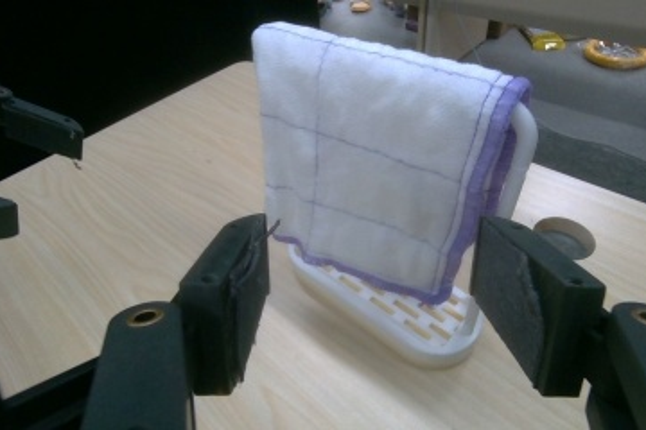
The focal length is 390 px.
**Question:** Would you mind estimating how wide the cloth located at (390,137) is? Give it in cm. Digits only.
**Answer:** 12.9

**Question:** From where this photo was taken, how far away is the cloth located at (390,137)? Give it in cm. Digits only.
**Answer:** 17.6

